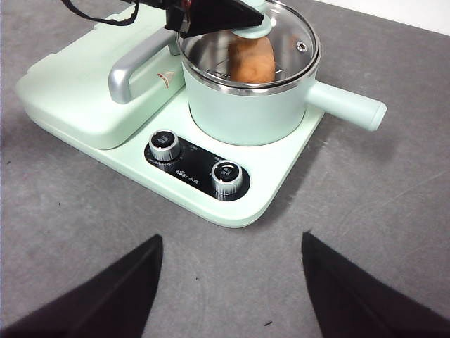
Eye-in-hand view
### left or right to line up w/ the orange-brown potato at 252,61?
I'm going with right.

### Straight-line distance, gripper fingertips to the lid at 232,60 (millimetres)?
That's about 289 millimetres.

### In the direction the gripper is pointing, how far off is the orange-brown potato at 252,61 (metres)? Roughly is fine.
I'd say 0.26 metres.

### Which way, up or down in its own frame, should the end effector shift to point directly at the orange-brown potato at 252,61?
It's up.

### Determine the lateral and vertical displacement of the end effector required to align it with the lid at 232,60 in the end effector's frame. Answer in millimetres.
Shift 2 millimetres to the right and 55 millimetres up.

